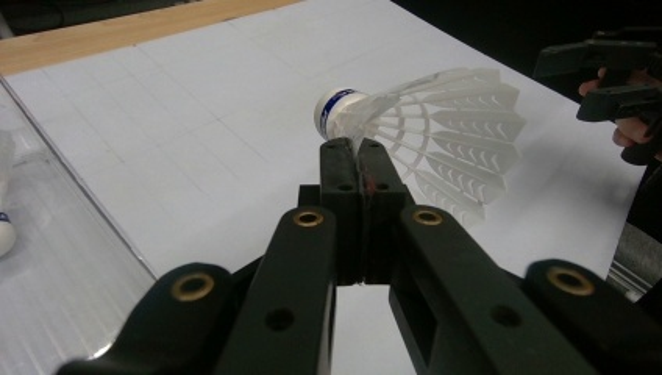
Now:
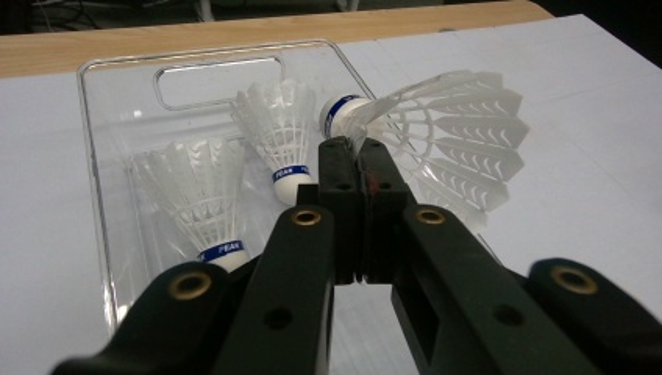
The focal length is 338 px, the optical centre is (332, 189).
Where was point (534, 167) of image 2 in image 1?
[305, 140]
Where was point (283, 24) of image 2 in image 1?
[20, 44]
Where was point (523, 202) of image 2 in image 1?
[291, 177]
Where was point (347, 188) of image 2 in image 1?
on the gripper
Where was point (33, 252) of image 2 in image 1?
out of view
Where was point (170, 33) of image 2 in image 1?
out of view
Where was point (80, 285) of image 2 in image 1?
out of view
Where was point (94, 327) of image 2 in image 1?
out of view
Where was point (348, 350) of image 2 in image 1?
out of view
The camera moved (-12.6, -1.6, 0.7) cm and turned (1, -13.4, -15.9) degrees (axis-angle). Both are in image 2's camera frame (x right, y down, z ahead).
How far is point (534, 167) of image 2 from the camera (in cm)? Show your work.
Same point in image 1: (305, 140)
Lens distortion: small
Without the rotation = (305, 140) rotated by (-1, 13.4, 15.9) degrees = (397, 151)
Disparity in x = 397 − 534 = -137 px
Pixels from centre = 397 − 332 = 65 px
Depth = (focal length × move right − pixels from centre × move ahead) ÷ disparity = (338 × (-12.6) − 65 × 0.7) ÷ (-137) = (-4258.8 − 45.5) ÷ (-137) = -4304.3 ÷ (-137) = 31.4 cm
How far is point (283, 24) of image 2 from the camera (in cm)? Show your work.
Same point in image 1: (20, 44)
Lens distortion: small
Without the rotation = (20, 44) rotated by (-1, 13.4, 15.9) degrees = (183, 14)
Disparity in x = 183 − 283 = -100 px
Pixels from centre = 183 − 332 = -149 px
Depth = (focal length × move right − pixels from centre × move ahead) ÷ disparity = (338 × (-12.6) − (-149) × 0.7) ÷ (-100) = (-4258.8 − (-104.3)) ÷ (-100) = -4154.5 ÷ (-100) = 41.5 cm
